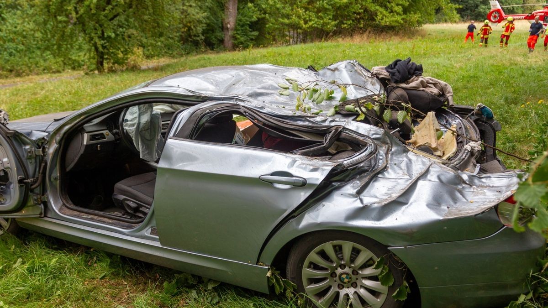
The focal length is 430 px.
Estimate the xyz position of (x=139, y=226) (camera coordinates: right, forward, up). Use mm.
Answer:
(-949, 3006, -512)

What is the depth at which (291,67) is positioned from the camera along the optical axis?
4.18m

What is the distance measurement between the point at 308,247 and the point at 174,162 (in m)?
0.99

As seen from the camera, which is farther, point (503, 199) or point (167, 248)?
point (167, 248)

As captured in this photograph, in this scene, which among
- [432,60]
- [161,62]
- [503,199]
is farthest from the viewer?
[161,62]

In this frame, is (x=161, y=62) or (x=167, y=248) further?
(x=161, y=62)

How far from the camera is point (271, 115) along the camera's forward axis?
2879 millimetres

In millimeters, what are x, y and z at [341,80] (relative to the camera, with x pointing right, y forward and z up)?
(613, 3852, 669)

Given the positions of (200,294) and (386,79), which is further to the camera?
(386,79)

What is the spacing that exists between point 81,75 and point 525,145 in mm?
16560

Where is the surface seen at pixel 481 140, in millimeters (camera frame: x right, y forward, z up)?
(1887, 3875, 120)

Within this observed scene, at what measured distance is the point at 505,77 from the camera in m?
8.26

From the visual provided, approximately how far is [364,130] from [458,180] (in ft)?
2.23

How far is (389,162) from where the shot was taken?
263 centimetres

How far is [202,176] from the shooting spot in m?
2.63

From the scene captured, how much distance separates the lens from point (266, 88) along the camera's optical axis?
3414mm

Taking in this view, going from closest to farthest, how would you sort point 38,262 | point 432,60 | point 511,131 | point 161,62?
point 38,262
point 511,131
point 432,60
point 161,62

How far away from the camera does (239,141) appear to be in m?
3.75

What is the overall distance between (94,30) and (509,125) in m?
14.6

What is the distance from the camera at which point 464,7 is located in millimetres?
45500

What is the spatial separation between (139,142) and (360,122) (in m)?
1.88

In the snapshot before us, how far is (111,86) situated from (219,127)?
10235 mm

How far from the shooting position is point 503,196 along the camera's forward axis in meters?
2.26
